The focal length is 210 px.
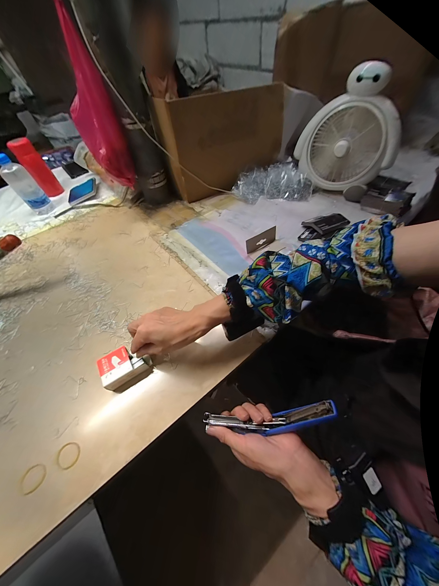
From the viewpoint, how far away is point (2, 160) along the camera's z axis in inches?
23.33

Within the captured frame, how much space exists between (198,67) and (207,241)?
1.75 m

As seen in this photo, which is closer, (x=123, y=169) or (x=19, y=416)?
(x=19, y=416)

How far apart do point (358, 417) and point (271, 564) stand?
29.64 inches

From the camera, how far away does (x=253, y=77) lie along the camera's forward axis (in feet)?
4.57

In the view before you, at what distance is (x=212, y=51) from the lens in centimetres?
141.1

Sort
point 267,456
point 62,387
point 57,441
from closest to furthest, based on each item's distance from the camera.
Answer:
point 267,456 → point 57,441 → point 62,387

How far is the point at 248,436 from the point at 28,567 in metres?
0.32

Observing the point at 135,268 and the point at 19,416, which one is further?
the point at 135,268

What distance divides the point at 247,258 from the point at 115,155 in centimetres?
42.4

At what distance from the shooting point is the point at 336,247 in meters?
0.27

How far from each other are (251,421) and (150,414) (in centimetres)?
16.4

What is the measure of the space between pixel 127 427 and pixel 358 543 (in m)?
0.32

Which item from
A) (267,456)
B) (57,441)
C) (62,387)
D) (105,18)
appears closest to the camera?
(267,456)

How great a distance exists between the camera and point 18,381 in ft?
1.24

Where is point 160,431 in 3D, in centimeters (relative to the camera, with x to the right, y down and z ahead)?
(-9.2, 21.5, 31.9)

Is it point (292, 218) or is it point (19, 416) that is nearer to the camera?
point (19, 416)

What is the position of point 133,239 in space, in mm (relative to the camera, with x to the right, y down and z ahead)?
(-251, -156, 602)

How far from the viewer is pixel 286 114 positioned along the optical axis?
0.67 meters

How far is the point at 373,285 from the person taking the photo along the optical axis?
0.818ft

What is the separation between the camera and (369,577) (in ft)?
0.66

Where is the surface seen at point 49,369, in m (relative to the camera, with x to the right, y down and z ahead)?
(-0.319, 0.143, 0.387)

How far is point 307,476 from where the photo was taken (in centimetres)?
24.7
